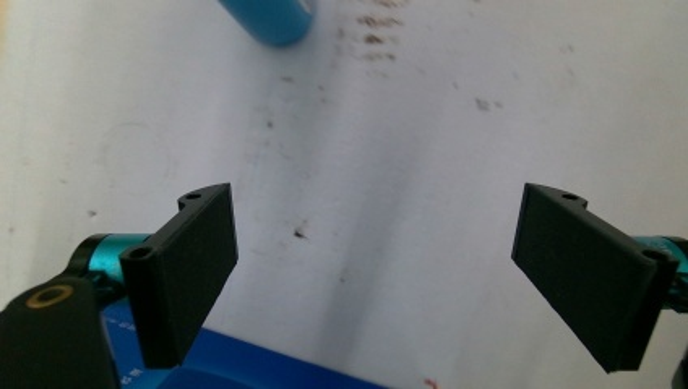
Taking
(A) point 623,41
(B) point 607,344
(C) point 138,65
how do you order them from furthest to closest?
1. (C) point 138,65
2. (A) point 623,41
3. (B) point 607,344

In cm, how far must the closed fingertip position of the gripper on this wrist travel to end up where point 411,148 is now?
12.5

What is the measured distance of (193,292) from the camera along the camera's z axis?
0.078 meters

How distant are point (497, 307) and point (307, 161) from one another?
15.7cm

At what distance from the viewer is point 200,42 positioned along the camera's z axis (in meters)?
0.238

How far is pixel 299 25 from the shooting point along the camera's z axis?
0.701 ft

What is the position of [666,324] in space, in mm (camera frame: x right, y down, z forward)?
(200, 81, 218)

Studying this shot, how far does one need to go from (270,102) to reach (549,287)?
198 millimetres

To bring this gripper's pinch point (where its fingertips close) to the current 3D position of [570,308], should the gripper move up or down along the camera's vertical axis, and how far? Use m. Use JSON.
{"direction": "down", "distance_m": 0.019}

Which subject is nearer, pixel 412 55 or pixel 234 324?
pixel 412 55

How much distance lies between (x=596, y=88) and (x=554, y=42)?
3.8 centimetres

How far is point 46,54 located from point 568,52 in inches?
13.96

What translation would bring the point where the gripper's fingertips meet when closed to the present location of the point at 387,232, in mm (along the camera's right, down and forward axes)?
(19, 18, 120)

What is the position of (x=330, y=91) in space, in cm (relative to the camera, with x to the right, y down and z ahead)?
(-0.9, -6.8, 23.1)

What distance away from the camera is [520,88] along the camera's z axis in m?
0.217

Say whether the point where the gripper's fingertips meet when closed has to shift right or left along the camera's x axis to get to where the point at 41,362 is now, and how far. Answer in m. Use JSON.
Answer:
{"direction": "left", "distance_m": 0.050}

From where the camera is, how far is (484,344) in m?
0.232

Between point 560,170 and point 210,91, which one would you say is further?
point 210,91

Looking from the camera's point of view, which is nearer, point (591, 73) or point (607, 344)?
point (607, 344)

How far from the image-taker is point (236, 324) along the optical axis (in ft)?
0.824

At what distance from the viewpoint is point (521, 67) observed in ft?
0.710

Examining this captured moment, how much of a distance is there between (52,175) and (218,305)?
6.19 inches

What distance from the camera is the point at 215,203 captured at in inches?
3.59

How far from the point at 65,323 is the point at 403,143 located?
19.9 centimetres

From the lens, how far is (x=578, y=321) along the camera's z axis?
7.8 cm

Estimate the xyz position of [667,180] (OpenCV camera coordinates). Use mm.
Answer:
(196, -8, 212)

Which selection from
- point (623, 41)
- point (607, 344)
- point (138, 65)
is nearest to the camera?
point (607, 344)
